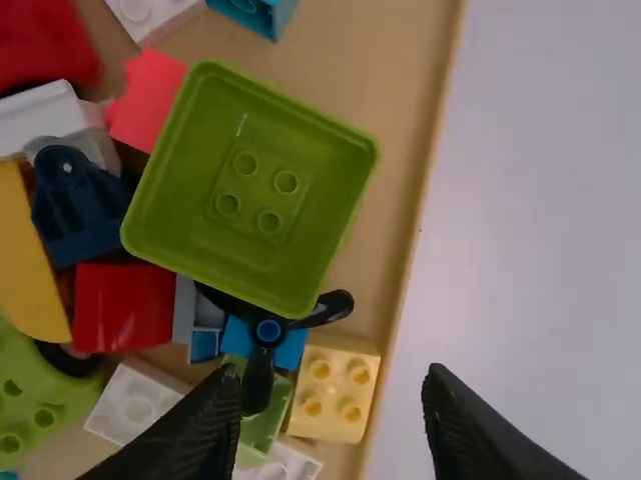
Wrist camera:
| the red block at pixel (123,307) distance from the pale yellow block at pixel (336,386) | 8.8 cm |
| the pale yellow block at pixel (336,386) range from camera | 16.1 cm |
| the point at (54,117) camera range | 12.2 cm |
